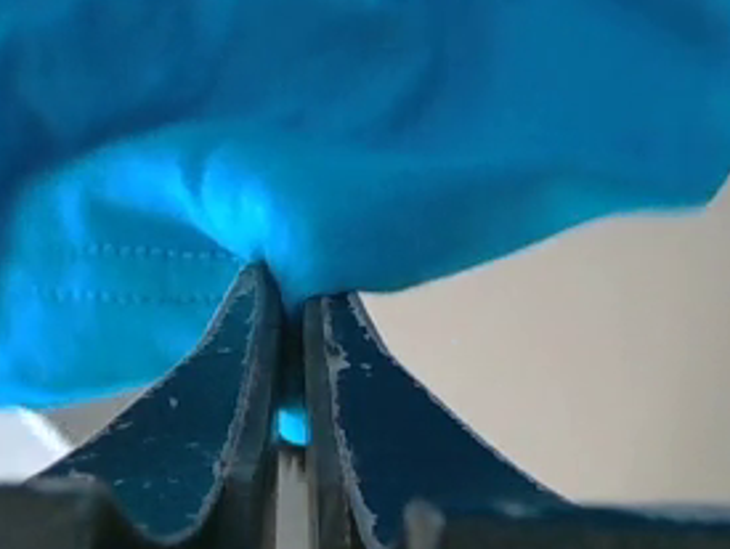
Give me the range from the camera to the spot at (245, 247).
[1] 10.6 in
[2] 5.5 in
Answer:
2
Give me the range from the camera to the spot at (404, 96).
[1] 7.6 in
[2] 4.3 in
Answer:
1
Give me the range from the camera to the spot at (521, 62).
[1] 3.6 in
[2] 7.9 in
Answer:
2
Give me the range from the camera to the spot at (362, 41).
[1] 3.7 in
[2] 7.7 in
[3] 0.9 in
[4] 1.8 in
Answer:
2
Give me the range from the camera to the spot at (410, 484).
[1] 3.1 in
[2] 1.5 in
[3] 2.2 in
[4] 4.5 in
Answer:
1
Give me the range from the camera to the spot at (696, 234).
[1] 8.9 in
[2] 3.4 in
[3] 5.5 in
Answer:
1
